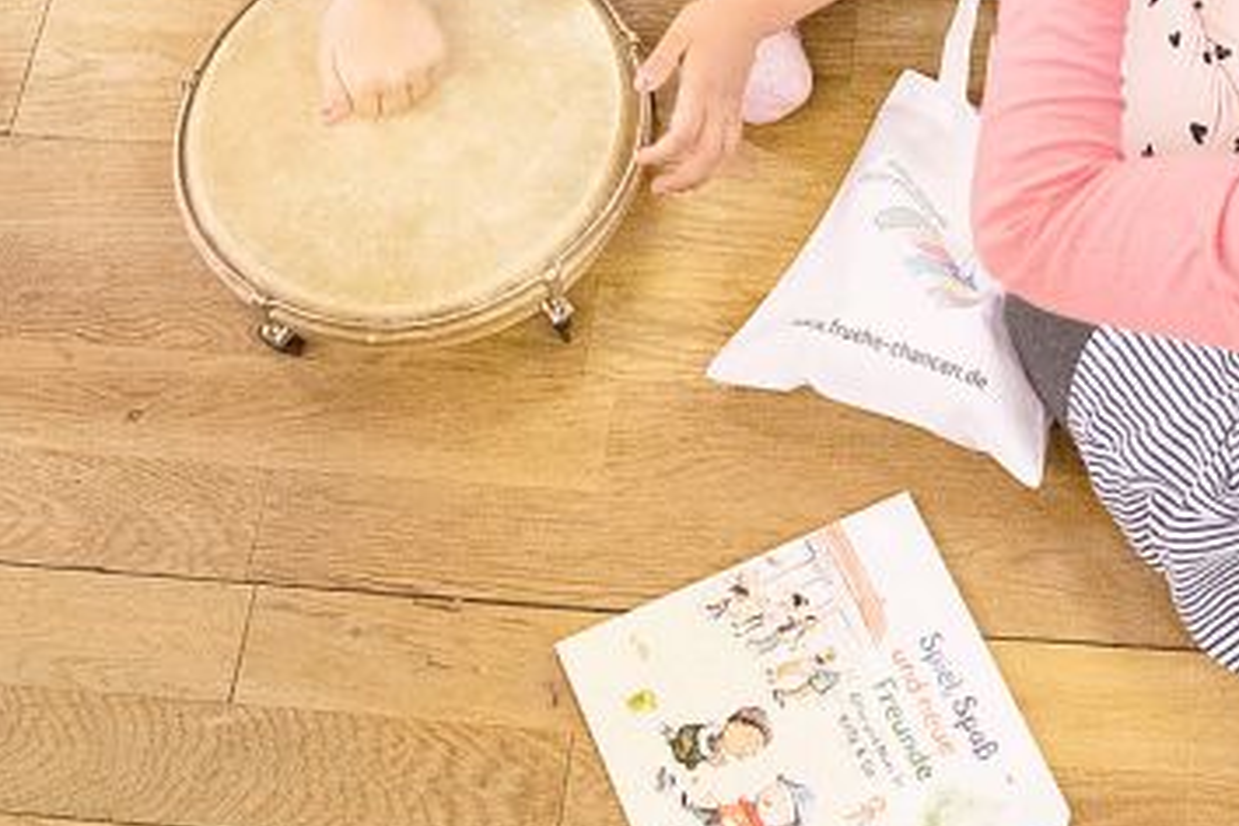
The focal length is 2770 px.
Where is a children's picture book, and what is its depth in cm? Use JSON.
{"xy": [810, 743], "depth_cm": 139.3}
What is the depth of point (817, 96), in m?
1.57
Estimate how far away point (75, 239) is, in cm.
156.0
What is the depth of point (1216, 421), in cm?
128.4
